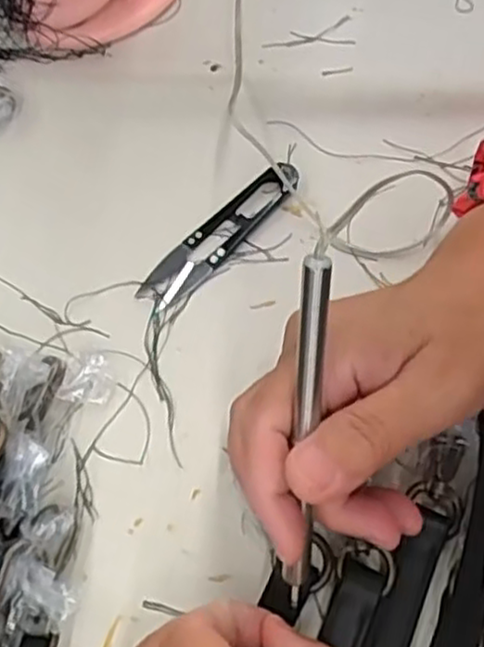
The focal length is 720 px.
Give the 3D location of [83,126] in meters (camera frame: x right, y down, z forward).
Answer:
(-0.088, -0.109, 0.386)

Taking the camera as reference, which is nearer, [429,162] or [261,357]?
[261,357]

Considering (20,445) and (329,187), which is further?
(329,187)

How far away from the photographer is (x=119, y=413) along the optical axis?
1.066 feet

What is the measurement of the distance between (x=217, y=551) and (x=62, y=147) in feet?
0.730

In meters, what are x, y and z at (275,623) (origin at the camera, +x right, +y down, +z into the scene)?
(0.012, 0.104, 0.266)

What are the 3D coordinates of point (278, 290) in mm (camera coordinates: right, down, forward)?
(18, -17, 352)

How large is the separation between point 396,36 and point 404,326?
230 mm

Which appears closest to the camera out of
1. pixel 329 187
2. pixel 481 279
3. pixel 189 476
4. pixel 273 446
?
pixel 273 446

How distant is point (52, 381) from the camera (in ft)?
1.039

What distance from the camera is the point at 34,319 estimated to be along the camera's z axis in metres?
0.343

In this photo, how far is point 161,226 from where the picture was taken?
0.365 meters

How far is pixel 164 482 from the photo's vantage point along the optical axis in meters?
0.313

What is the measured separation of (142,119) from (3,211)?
9.1 centimetres

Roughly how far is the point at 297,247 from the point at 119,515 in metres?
0.151

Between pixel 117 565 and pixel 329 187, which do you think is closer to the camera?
pixel 117 565

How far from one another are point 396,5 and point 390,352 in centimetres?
27.1

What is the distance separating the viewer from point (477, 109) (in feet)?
1.280

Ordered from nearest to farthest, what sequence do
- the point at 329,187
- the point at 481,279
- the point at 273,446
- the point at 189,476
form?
1. the point at 273,446
2. the point at 481,279
3. the point at 189,476
4. the point at 329,187

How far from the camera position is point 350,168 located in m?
0.381

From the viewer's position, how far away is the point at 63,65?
39.1 cm

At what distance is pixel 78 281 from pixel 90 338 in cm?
3.2

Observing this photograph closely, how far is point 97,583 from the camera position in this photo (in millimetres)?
298
